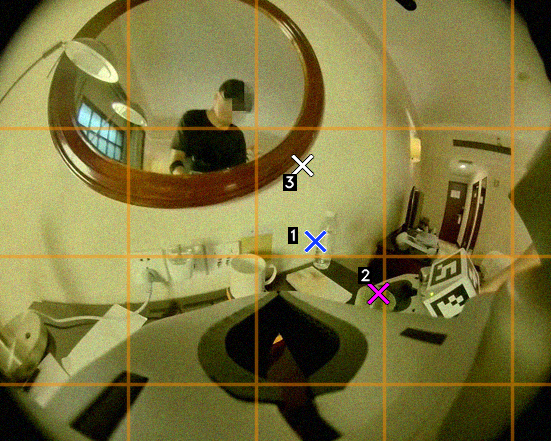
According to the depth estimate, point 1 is 54.5cm from the camera.
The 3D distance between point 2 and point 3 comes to 40.3cm.
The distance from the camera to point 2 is 23.5cm.
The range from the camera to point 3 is 43.1cm.
